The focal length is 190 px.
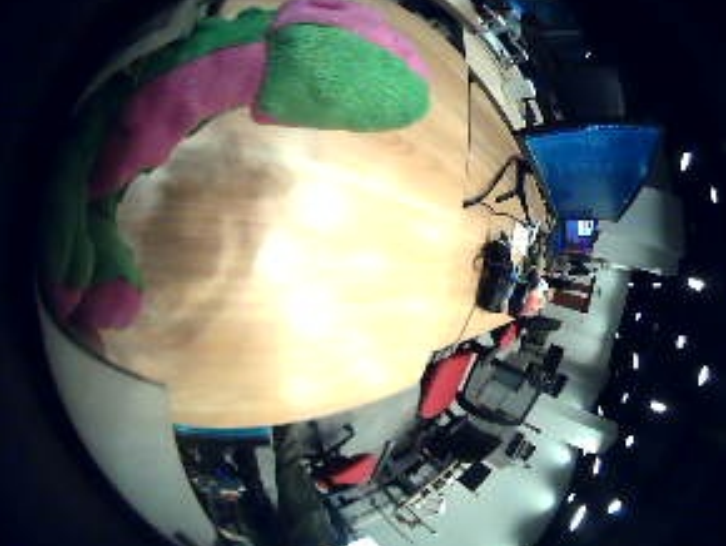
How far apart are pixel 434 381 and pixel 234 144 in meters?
1.160

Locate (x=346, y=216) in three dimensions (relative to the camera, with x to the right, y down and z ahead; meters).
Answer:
(-0.018, -0.061, 0.198)

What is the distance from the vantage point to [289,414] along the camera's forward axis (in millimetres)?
220

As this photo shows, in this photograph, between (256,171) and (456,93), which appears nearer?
(256,171)

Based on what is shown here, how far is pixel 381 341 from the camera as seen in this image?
0.271 m

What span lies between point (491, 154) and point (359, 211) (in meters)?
0.494

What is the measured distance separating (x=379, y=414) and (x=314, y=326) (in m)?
1.687

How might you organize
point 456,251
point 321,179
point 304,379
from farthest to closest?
point 456,251 > point 304,379 > point 321,179

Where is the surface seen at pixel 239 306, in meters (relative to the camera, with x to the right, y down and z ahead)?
(-0.122, 0.035, 0.165)

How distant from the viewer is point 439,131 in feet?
0.758

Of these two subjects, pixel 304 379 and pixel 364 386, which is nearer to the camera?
pixel 304 379

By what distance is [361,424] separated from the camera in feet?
4.382

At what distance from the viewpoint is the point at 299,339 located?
205 mm

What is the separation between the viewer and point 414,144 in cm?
21.5

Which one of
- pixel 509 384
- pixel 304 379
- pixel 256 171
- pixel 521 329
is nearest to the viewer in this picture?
pixel 256 171

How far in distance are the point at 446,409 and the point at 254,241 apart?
5.218 feet

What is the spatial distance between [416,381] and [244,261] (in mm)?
378

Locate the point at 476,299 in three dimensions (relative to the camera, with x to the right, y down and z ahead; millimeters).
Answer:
(328, 83, 486)

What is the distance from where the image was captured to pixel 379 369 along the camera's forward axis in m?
0.284

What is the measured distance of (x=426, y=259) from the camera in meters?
0.278

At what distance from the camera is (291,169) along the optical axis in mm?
157

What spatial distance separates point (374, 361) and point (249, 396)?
0.181 m

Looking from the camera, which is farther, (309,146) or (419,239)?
(419,239)
